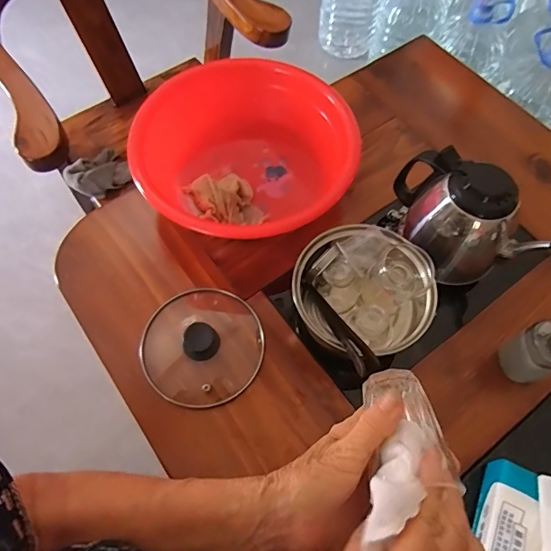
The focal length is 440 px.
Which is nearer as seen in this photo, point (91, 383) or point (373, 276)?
point (373, 276)

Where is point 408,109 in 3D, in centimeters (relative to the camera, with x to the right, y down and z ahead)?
(22.2, -27.8, 74.3)

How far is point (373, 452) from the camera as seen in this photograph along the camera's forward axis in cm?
29.1

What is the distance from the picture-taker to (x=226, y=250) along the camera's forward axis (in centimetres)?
63.1

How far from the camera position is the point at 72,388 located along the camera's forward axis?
119.8cm

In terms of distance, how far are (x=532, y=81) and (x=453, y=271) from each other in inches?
39.30

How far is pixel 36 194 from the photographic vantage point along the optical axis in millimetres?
1555

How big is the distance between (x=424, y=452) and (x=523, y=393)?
0.342m

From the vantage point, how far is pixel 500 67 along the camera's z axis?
4.572ft

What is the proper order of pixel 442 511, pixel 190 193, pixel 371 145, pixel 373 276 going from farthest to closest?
pixel 371 145, pixel 190 193, pixel 373 276, pixel 442 511

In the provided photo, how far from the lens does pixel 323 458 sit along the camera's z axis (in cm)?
29.5

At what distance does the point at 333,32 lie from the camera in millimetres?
1863

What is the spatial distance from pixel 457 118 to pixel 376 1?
3.979 ft

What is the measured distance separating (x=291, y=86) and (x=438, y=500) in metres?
0.568

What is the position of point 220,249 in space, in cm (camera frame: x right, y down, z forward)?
(-7.8, -3.7, 63.3)

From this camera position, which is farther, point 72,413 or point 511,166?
point 72,413

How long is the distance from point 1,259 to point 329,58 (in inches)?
61.48

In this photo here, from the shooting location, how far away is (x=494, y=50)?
136.9 centimetres

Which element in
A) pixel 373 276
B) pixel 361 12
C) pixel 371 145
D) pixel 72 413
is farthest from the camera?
pixel 361 12

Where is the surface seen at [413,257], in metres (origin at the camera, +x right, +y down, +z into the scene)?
(0.156, -0.021, 0.500)

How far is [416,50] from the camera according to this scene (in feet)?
2.702

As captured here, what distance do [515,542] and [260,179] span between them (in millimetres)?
538

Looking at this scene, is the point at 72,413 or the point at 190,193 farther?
the point at 72,413
